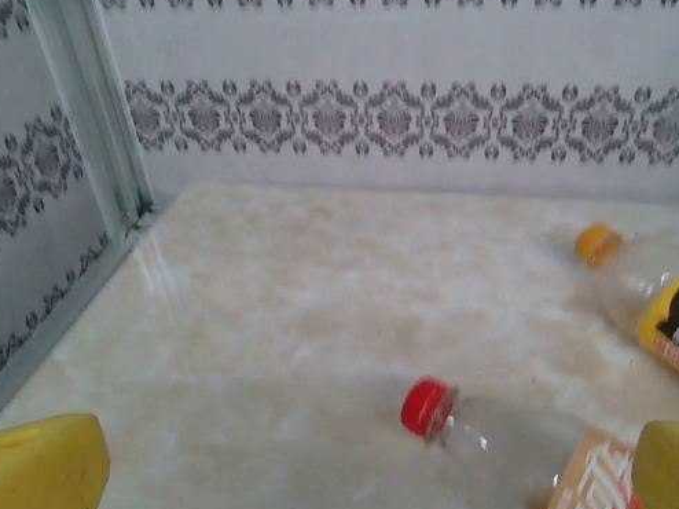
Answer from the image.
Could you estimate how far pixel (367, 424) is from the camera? 0.314 meters.
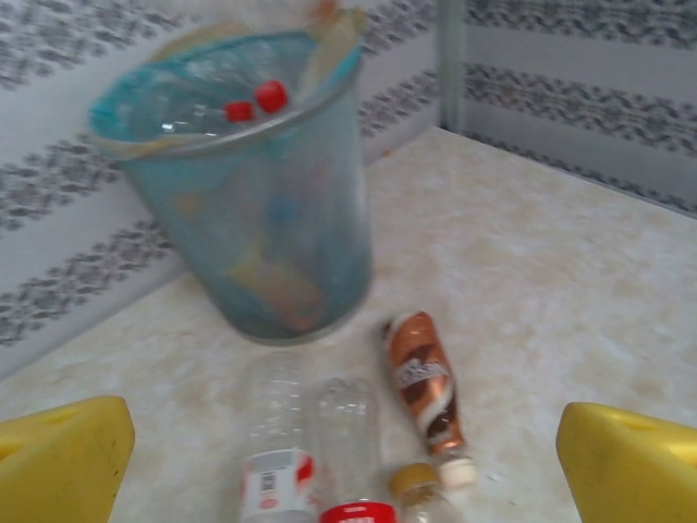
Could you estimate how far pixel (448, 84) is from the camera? 0.814 meters.
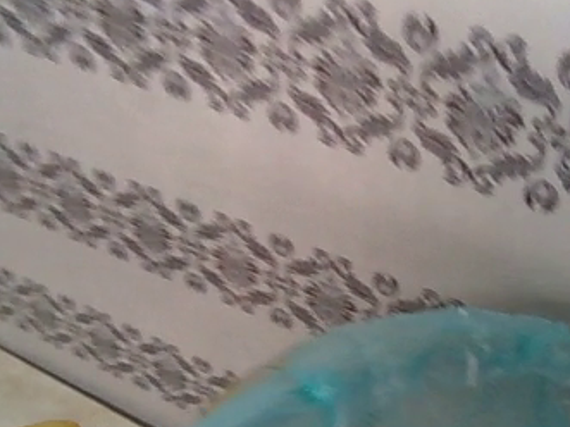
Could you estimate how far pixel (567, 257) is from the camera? 0.277 meters.
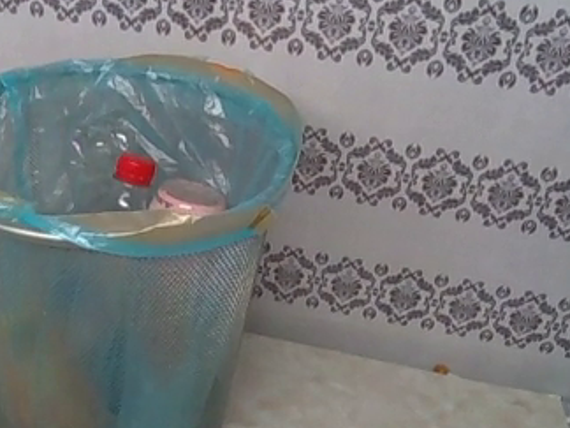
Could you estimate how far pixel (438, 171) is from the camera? 0.651 meters.
